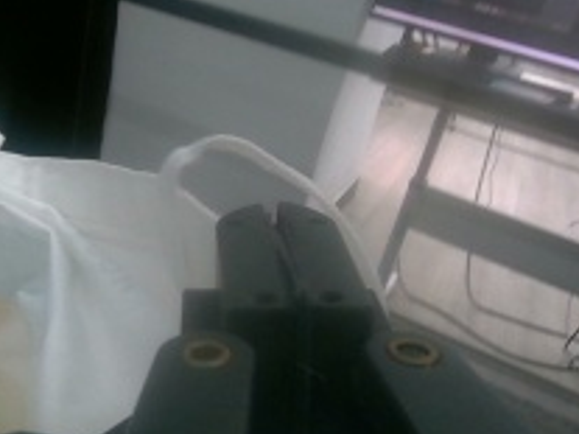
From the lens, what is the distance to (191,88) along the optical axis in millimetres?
1828

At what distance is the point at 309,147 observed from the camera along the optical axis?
1.787 m

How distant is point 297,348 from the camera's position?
8.0 cm

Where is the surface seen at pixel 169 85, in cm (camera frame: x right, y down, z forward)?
(-37.4, -40.6, 185.1)

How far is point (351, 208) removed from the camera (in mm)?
2431

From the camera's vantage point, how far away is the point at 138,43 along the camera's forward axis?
1827mm

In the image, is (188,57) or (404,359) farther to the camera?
(188,57)

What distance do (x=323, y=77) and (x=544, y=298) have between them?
114.9 centimetres

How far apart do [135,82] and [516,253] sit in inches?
48.56

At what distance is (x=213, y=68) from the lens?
5.849ft

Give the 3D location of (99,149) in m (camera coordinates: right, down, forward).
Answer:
(-0.649, -0.229, 2.010)

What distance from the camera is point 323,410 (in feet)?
0.262

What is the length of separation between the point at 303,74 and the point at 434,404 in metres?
1.696

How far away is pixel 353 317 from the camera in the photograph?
0.259 feet

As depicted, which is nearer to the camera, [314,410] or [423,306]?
[314,410]

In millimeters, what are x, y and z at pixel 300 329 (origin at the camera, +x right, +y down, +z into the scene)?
(1, 15, 80)

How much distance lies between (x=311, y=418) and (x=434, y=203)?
5.708ft

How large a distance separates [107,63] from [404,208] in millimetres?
1009

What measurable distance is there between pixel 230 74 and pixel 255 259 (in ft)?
5.720

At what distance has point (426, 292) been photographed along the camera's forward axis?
2.054 metres
